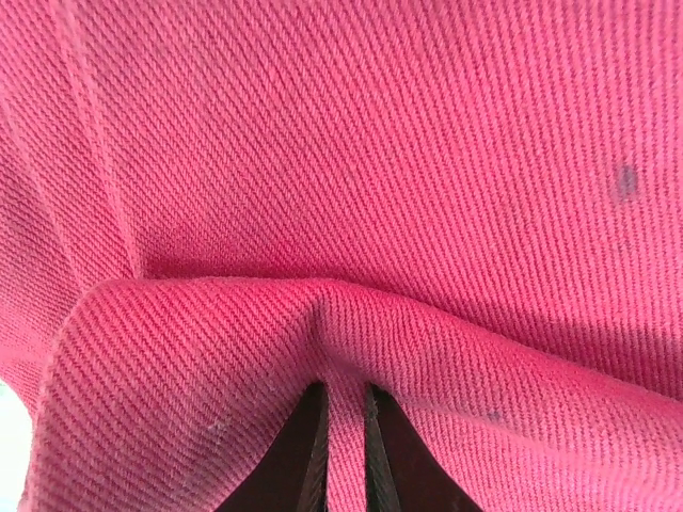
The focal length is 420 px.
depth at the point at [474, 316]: 4 in.
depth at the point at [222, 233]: 4 in.
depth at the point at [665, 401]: 3 in.
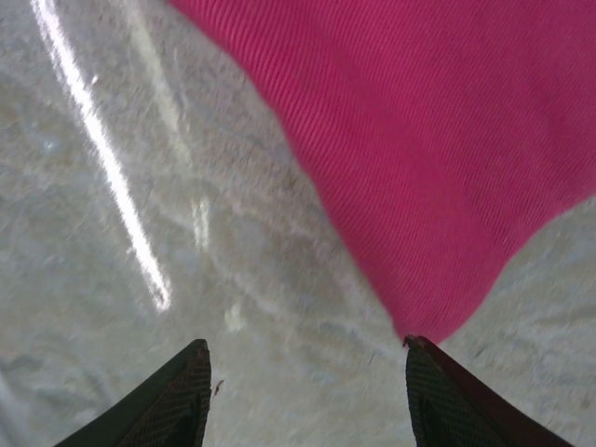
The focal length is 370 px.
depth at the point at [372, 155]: 5 in.
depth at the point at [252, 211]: 5 in.
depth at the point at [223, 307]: 6 in.
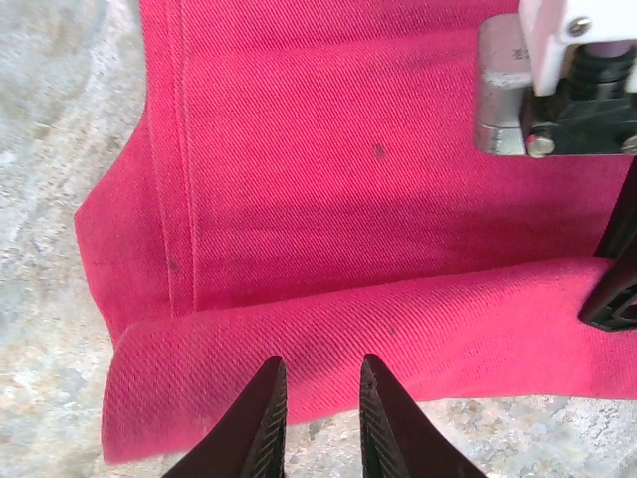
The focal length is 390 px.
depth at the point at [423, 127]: 7 in.
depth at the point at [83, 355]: 8 in.
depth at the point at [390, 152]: 7 in.
